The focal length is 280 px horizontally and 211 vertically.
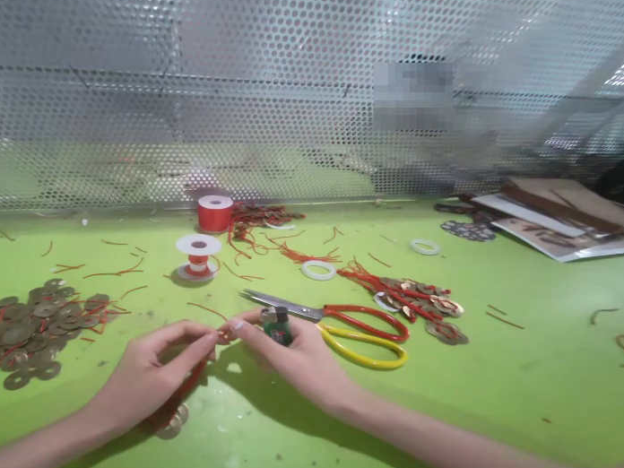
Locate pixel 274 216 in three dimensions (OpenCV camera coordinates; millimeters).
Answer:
(-79, -49, 604)

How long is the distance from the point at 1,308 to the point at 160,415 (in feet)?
0.83

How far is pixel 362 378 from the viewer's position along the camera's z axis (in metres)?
0.30

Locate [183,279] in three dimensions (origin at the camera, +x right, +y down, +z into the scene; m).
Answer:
(-0.175, 0.082, 0.361)

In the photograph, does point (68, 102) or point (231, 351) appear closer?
point (231, 351)

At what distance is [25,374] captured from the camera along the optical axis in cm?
17.9

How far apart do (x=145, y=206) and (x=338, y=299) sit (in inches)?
17.30

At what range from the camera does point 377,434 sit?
211 mm

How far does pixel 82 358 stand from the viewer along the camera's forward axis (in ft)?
0.69

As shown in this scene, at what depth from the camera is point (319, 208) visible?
0.70m

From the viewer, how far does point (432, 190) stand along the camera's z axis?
3.116 ft

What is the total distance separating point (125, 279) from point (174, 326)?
0.601 feet

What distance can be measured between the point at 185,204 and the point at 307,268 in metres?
0.32

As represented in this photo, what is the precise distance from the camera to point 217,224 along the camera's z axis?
0.50 m

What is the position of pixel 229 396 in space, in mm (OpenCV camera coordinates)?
(-70, 199, 230)

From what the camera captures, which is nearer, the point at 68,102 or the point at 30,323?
the point at 30,323

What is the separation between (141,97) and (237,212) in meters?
0.42

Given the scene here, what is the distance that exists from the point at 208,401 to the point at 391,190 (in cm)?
83.0

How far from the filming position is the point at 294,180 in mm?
874

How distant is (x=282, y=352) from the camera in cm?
21.5
